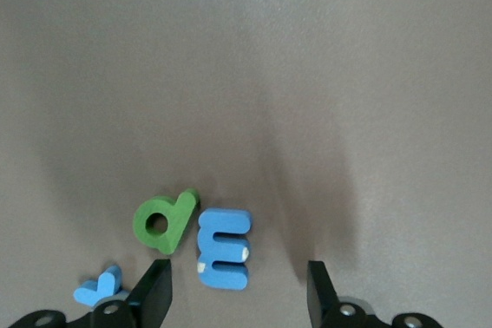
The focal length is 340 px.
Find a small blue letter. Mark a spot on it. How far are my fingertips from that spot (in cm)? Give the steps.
Where the fingertips would meet: pixel (238, 287), depth ≈ 16.4 cm
Small blue letter: pixel (98, 285), depth ≈ 16.3 cm
Forward = object depth − fingertip depth = 16.3 − 16.4 = -0.1 cm
Right of the fingertips ≈ -6.8 cm
Down from the fingertips ≈ -0.1 cm
Total distance = √(forward² + right² + down²) = √((-0.1)² + (-6.8)² + (-0.1)²) = 6.8 cm
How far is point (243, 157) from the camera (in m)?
0.159
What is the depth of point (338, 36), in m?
0.150
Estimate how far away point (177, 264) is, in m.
0.168
